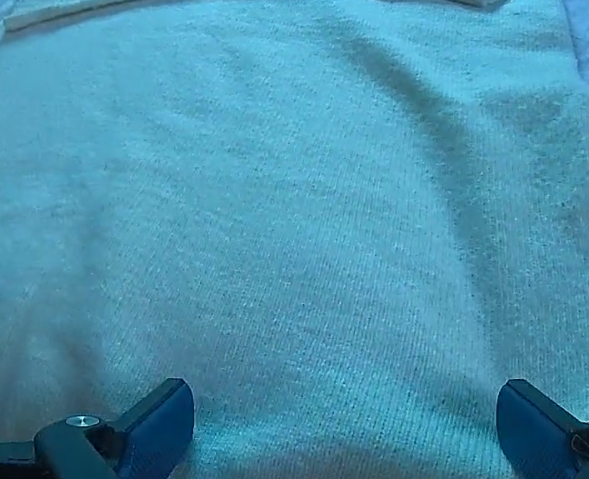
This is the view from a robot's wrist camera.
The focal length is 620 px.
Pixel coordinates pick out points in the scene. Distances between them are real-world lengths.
[request] I'm wondering how far pixel column 64, row 381 is from pixel column 137, row 318.
[reply] I'd say 3 centimeters.
[request] What's the depth to pixel column 395, row 328?
[reply] It's about 17 centimeters away.
[request] How far does pixel column 351, row 0 lie from the point of view of this shot?
[reply] Looks like 31 centimeters.
[request] How far does pixel column 64, row 381 lie from the point of view of this shot?
[reply] The camera is 17 centimeters from pixel column 64, row 381.
[request] Please verify whether the lens is less than 40 centimeters from pixel column 386, row 192.
[reply] Yes
[request] Does pixel column 118, row 163 fall at a range of less than 40 centimeters from the camera?
[reply] Yes
[request] Need depth of pixel column 137, row 318 from the camera.
[reply] 18 centimeters, roughly.
